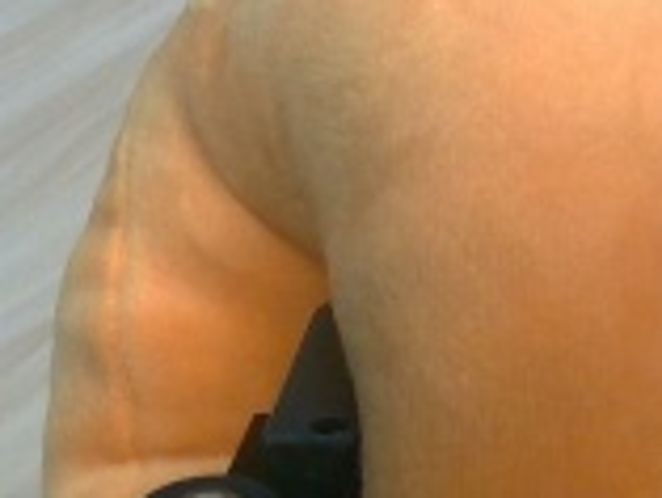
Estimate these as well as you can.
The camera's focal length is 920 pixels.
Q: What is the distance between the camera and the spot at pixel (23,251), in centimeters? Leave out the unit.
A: 36.4
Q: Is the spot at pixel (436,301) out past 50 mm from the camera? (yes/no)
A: Yes.
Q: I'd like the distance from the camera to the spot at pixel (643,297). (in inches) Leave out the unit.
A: 2.8
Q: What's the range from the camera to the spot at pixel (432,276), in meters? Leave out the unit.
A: 0.075
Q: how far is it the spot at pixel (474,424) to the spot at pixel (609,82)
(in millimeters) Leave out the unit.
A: 30
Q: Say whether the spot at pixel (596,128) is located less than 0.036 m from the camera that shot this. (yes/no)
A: No.
